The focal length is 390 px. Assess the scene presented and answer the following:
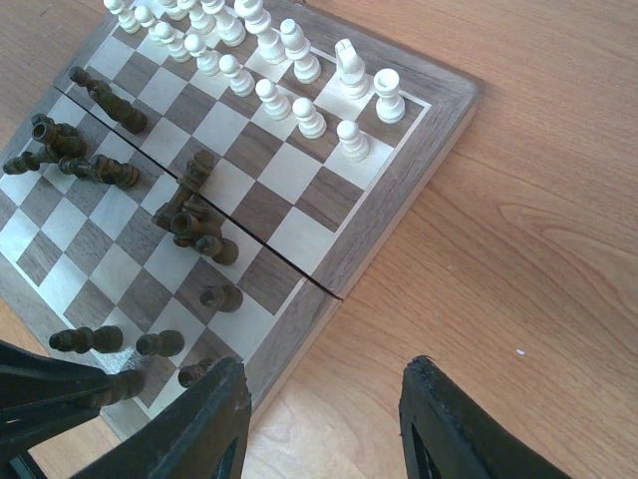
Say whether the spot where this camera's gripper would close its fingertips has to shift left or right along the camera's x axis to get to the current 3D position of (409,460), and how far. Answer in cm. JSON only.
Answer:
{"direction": "right", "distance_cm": 1.8}

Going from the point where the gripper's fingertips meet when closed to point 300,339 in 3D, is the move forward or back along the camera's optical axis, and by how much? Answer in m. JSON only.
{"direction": "forward", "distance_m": 0.119}

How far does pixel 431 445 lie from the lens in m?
0.071

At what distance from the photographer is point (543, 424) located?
0.647 feet

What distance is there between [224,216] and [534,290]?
0.184 meters

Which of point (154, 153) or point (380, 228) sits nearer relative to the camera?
point (380, 228)

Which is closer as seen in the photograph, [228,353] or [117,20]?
[228,353]

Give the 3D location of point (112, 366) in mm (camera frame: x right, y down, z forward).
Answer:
(-129, 80, 241)

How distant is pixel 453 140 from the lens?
8.90 inches

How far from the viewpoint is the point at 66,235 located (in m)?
0.273

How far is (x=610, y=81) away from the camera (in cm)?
22.5

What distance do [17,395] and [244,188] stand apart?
0.149 m

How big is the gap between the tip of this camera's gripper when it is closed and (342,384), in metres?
0.142

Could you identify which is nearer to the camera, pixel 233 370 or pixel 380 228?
pixel 233 370

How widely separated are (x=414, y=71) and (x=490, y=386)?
0.184 metres

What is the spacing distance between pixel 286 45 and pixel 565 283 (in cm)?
20.2

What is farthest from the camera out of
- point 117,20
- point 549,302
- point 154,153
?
point 117,20

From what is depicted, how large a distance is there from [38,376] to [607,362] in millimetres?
272

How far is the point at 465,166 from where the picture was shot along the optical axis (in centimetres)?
23.6

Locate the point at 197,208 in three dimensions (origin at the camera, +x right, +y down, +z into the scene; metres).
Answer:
(-0.073, -0.018, 0.233)

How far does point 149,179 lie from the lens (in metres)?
0.263

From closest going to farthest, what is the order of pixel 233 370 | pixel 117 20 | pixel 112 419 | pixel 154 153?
pixel 233 370 → pixel 112 419 → pixel 154 153 → pixel 117 20

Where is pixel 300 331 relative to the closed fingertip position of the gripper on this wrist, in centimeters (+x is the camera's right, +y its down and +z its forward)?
(-1.1, 1.7, 11.9)

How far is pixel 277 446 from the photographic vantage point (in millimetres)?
229

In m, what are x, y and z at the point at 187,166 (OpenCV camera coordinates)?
(-0.082, -0.045, 0.243)

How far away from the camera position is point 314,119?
0.225 m

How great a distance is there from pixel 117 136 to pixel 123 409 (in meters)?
0.185
